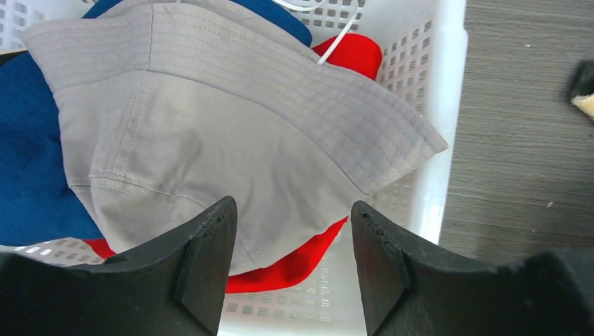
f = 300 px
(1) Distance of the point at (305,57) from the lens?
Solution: 215 mm, roughly.
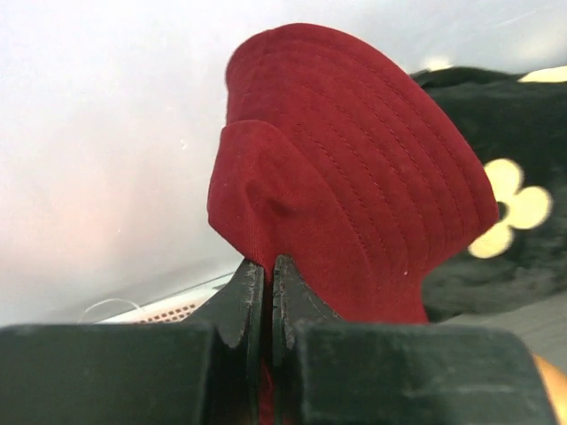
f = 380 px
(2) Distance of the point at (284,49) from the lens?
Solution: 161 mm, roughly.
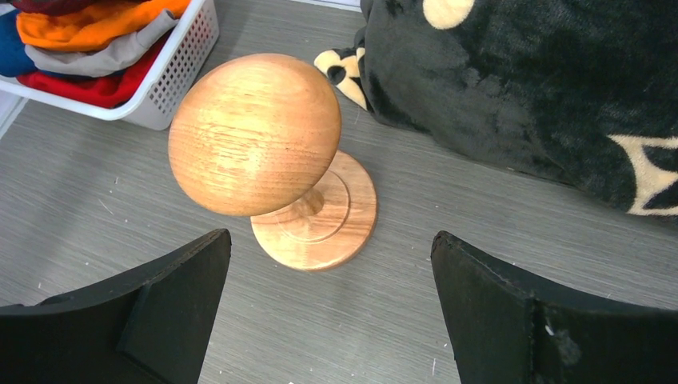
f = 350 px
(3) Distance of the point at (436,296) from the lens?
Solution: 382 mm, roughly.
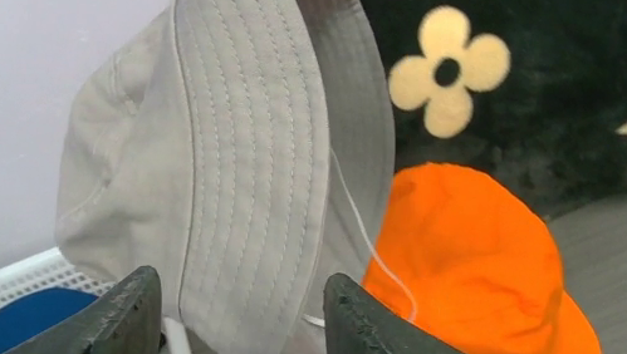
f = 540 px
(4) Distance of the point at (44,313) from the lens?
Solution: 583 mm, roughly.
